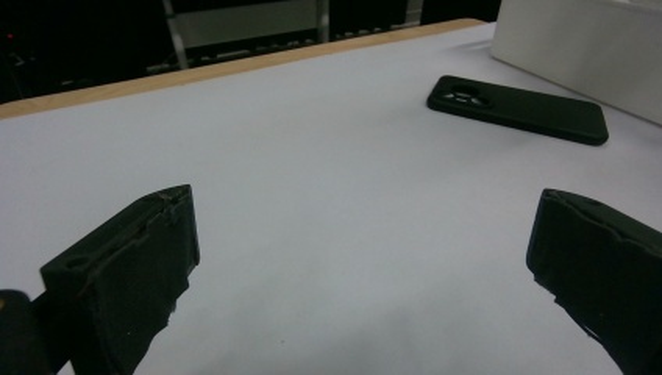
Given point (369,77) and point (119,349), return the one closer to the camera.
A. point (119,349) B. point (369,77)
A. point (119,349)
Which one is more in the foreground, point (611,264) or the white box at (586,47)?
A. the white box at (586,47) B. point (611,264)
B. point (611,264)
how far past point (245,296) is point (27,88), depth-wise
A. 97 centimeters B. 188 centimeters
A. 97 centimeters
